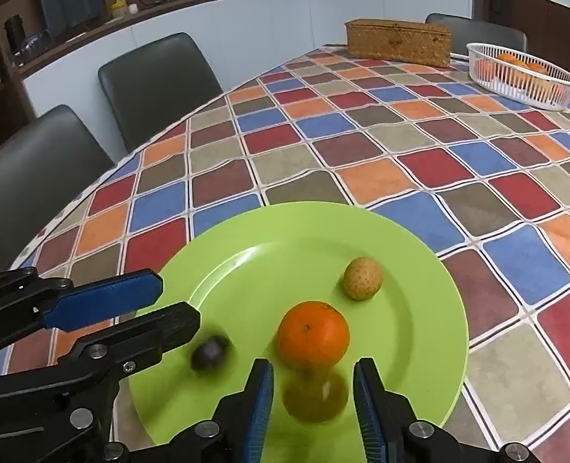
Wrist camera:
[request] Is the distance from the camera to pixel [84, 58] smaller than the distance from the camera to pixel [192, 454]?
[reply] No.
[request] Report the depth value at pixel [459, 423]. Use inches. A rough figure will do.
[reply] 6 inches.
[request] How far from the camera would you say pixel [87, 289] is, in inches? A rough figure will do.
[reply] 5 inches.
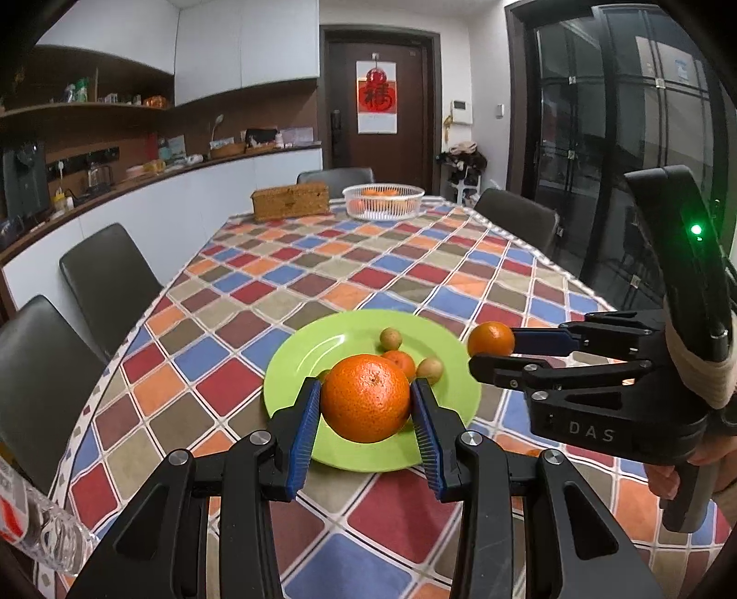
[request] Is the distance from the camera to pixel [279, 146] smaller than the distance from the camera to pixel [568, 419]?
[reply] No.
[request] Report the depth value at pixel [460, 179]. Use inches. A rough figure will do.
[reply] 76 inches.
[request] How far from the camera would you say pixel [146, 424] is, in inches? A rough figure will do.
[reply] 9 inches.
